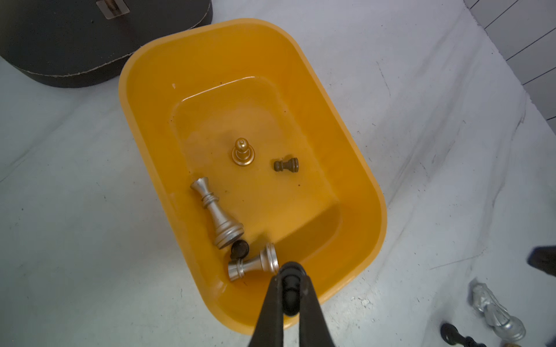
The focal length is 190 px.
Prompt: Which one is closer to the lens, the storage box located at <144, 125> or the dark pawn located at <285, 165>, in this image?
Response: The storage box located at <144, 125> and the dark pawn located at <285, 165> differ in depth, and the closer of them is the storage box.

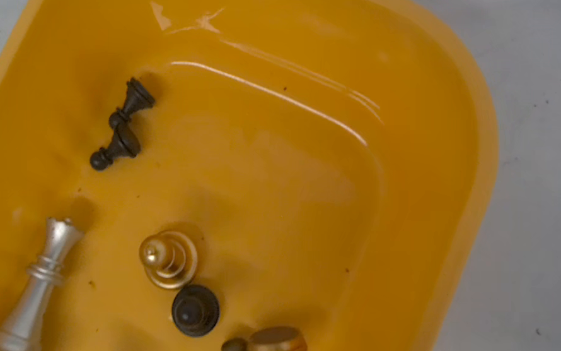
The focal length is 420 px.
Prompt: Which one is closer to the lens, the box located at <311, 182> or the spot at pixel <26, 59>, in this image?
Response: The box located at <311, 182> and the spot at pixel <26, 59> differ in depth, and the closer of them is the spot at pixel <26, 59>.

